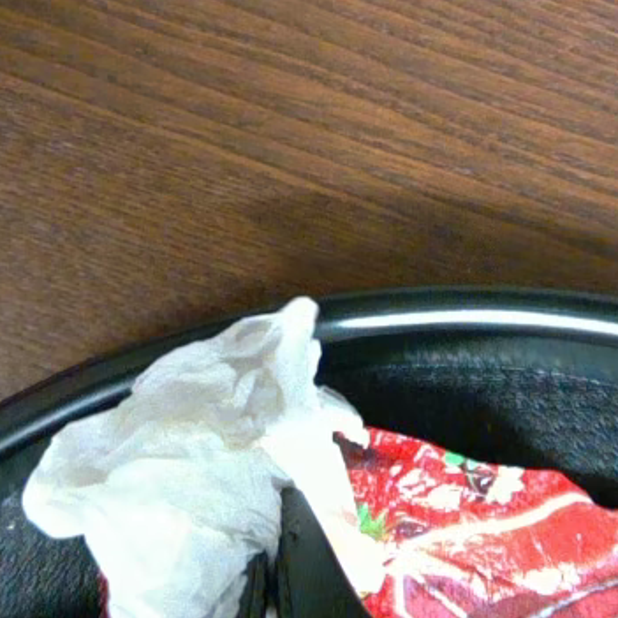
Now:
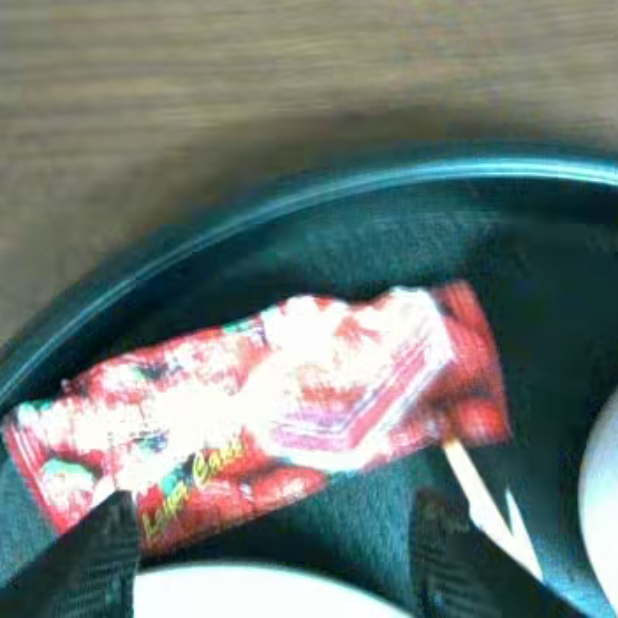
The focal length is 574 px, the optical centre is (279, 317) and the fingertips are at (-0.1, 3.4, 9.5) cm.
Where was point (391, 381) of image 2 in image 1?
[582, 605]
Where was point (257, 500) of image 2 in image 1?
out of view
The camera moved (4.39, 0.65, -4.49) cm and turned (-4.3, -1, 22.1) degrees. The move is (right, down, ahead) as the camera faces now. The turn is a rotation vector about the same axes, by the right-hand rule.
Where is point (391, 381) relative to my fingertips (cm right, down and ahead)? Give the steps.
Same point in image 1: (582, 605)
Lens distortion: small
Without the rotation = (582, 605) rotated by (4.3, 1, -22.1) degrees = (664, 424)
Disparity in x = 664 - 391 = 273 px
Pixels from centre = 664 - 279 = 385 px
Depth = (focal length * move right - pixels from centre * move ahead) / disparity = (574 * 4.39 - 385 * (-4.49)) / 273 = (2519.86 - (-1728.65)) / 273 = 4248.51 / 273 = 15.6 cm
Right of the camera = (x - centre x) * depth / focal length = (391 - 279) * 15.6 / 574 = 3.0 cm
Down from the camera = (y - centre y) * depth / focal length = (381 - 317) * 15.6 / 574 = 1.7 cm
Offset = (right, down, depth) - fingertips = (3.0, 1.7, 15.6) - (-0.1, 3.4, 9.5) = (3.1, -1.7, 6.1) cm
Between the fingers? no
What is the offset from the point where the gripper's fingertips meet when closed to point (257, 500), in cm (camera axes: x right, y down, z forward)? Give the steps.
Same point in image 1: out of view, so can't triangulate
Depth by eye: about 15.9 cm
Right of the camera = (x - centre x) * depth / focal length = (257 - 279) * 15.9 / 574 = -0.6 cm
Down from the camera = (y - centre y) * depth / focal length = (500 - 317) * 15.9 / 574 = 5.1 cm
Offset = (right, down, depth) - fingertips = (-0.6, 5.1, 15.9) - (-0.1, 3.4, 9.5) = (-0.5, 1.7, 6.4) cm
Between the fingers? no
